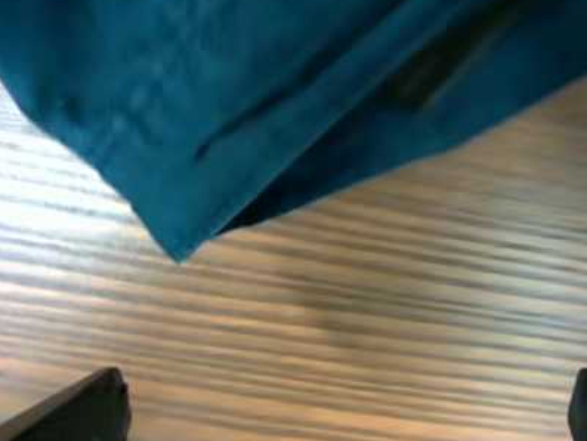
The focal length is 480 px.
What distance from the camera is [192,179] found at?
0.458 ft

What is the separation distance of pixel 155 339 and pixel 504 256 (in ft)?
0.402

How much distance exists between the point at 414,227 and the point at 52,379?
149mm

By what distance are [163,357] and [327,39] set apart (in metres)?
0.127

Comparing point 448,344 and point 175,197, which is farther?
point 448,344

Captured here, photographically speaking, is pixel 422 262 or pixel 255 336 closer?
pixel 422 262

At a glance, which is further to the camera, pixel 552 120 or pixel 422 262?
pixel 422 262

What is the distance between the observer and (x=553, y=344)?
162 millimetres

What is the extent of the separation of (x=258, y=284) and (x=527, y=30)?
106 millimetres

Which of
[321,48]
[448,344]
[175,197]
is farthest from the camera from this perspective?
[448,344]

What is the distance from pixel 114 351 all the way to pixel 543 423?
17.1 centimetres

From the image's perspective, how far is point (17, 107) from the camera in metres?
0.133

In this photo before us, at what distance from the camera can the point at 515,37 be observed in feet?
0.358

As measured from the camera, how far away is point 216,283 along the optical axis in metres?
0.159

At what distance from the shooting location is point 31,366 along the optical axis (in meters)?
0.189

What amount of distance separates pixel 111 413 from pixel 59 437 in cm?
1.6

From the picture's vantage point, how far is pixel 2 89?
13.0cm

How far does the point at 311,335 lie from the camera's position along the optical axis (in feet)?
0.553

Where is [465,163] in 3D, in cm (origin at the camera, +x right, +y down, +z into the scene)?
(4.7, -1.6, 12.8)

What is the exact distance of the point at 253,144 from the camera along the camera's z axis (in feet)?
0.431

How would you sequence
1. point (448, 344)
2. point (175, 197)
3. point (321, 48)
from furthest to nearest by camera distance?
point (448, 344), point (175, 197), point (321, 48)

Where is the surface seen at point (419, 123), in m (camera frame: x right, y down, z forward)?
(0.033, -0.025, 0.123)

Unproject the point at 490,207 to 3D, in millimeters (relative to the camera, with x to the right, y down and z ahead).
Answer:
(58, -4, 135)
